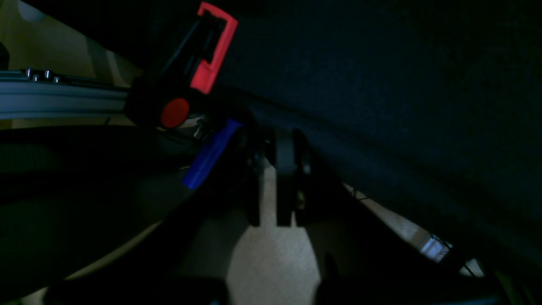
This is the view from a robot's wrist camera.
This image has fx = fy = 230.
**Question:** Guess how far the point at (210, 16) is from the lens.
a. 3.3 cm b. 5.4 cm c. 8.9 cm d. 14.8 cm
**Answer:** d

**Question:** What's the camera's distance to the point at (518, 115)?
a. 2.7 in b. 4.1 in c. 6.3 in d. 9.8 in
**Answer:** b

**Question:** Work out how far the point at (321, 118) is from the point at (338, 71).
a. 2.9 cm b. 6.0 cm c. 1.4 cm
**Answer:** a

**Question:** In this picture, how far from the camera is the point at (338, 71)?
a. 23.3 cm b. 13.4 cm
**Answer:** b

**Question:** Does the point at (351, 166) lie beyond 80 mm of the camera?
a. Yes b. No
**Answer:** a

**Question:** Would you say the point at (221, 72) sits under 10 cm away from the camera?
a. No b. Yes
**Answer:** a

